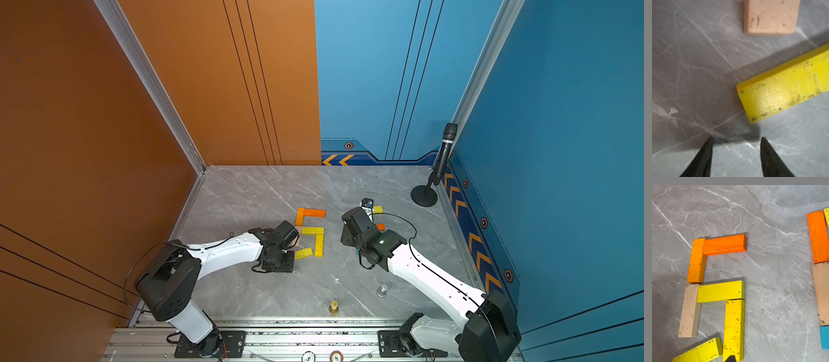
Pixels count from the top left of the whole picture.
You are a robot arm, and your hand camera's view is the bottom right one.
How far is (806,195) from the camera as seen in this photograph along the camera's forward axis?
0.963 feet

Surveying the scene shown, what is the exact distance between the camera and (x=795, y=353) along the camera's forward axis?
0.229m

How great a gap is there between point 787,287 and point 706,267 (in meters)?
0.180

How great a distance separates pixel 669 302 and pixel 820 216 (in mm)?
341

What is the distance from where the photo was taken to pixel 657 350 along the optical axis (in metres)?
0.362

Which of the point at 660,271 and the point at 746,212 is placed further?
the point at 660,271

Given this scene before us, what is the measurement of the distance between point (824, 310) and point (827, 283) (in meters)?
0.039

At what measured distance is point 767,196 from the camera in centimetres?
33.8

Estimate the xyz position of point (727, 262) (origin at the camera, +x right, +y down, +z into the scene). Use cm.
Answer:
(-2.2, -2.1, 34.0)

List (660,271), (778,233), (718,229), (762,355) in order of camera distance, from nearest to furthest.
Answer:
(762,355)
(778,233)
(718,229)
(660,271)

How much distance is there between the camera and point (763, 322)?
0.884 ft

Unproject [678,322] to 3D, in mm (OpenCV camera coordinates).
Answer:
(-115, 90, 357)

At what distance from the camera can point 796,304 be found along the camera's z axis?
0.247m

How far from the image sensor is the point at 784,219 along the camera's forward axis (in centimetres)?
30.3

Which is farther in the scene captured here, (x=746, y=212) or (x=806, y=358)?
(x=746, y=212)

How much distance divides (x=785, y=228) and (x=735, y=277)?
131 mm

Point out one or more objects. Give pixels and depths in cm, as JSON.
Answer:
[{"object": "yellow side plank", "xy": [733, 329], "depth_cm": 27.9}, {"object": "table", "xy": [784, 186], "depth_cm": 32.4}]

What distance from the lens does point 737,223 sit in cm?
35.6
